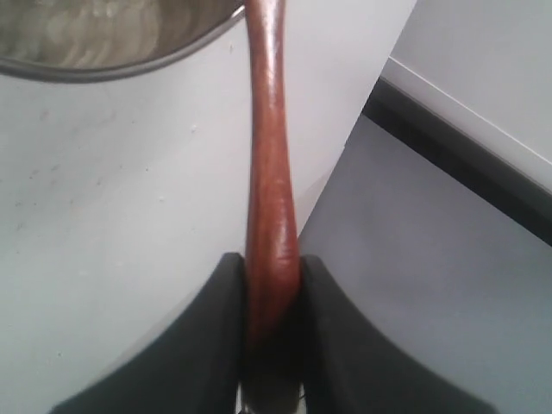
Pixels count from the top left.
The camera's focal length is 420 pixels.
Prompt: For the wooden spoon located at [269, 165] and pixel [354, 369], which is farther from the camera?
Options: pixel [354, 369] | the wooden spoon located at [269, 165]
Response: the wooden spoon located at [269, 165]

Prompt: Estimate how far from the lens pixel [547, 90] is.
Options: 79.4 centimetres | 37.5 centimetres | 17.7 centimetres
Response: 79.4 centimetres

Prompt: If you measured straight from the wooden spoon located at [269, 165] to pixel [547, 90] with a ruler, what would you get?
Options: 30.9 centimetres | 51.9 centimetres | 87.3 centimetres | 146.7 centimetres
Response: 87.3 centimetres

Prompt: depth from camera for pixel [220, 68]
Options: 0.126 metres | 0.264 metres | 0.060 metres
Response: 0.264 metres

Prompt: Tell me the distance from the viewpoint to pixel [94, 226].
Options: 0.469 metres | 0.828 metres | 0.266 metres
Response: 0.266 metres

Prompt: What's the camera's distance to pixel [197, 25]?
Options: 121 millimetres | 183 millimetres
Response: 121 millimetres

